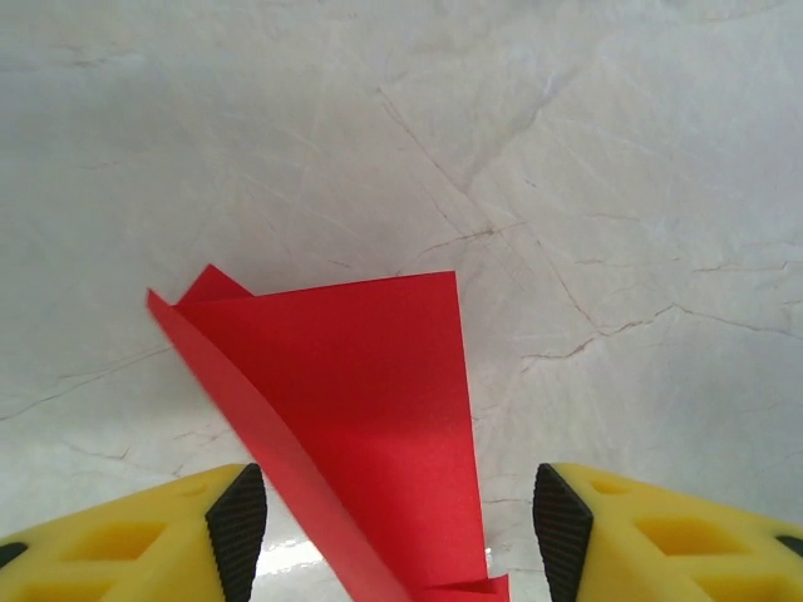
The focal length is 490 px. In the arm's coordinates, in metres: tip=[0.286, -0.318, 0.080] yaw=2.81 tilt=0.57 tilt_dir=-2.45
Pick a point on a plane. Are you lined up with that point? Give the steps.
Plane: pixel (365, 415)
Going straight down, the gripper lands at: (337, 427)
Gap right in the picture ≈ 0.008 m
Gap up in the picture ≈ 0.003 m
Picture right, in the arm's axes = (cos(yaw), sin(yaw)) = (cos(2.81), sin(2.81)) = (-0.946, 0.326)
Picture up, in the arm's axes = (-sin(yaw), cos(yaw)) = (-0.326, -0.946)
Move = gap right × picture right + gap up × picture up = 0.008 × (-0.946, 0.326) + 0.003 × (-0.326, -0.946) = (-0.009, 0.000) m
Target = tip + move = (0.286, -0.318) + (-0.009, 0.000) = (0.277, -0.318) m
Length of the move = √((-0.009)² + 0.000²) = 0.009 m
Lined up (within 0.02 m)? 0.009 < 0.02, so yes
